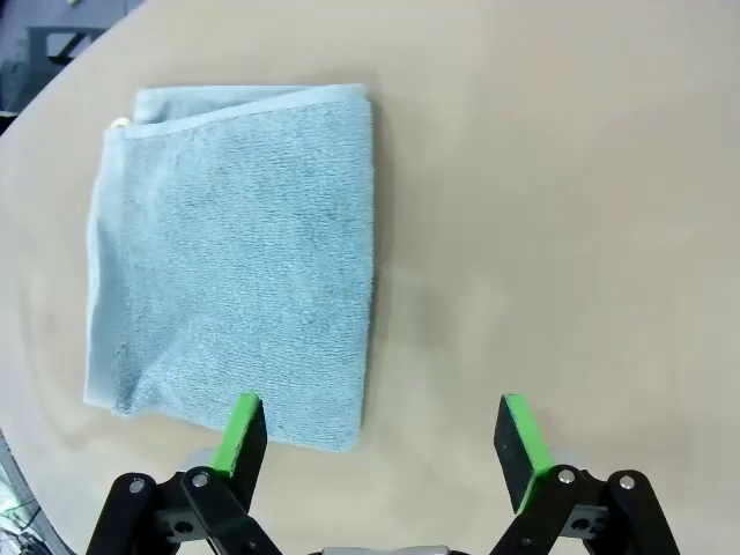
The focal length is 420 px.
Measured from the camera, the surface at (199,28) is 197 mm away.
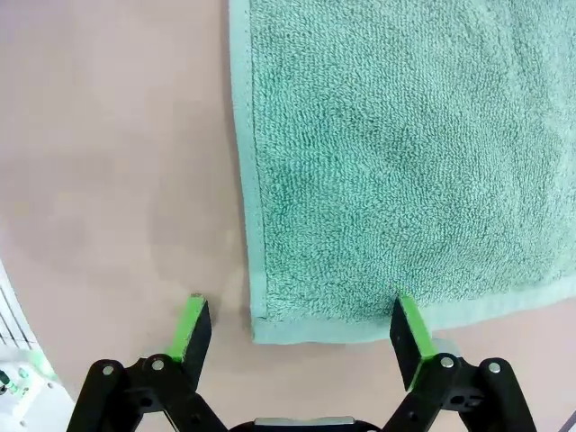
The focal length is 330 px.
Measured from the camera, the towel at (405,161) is 125 mm away.
